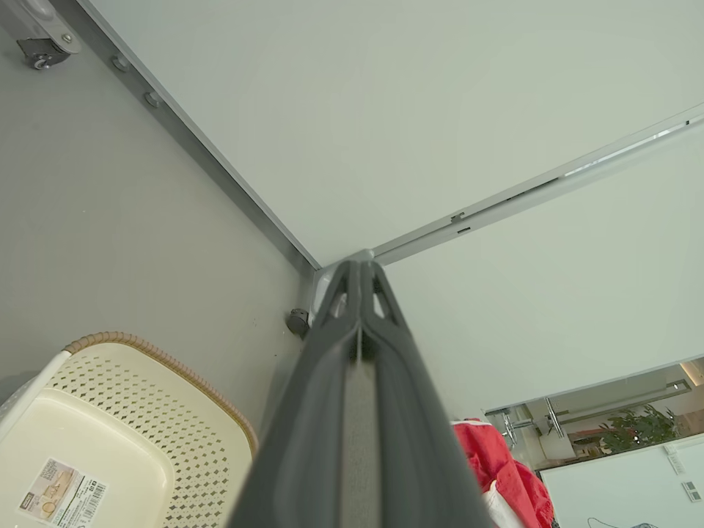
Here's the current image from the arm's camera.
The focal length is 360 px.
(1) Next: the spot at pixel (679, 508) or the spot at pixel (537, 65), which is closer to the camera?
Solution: The spot at pixel (537, 65).
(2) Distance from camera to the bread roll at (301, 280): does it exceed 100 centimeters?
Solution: Not in this picture.
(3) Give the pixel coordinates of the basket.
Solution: (98, 440)
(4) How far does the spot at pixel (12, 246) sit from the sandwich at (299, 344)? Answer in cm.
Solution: Not found.
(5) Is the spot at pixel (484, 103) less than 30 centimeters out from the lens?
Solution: No.
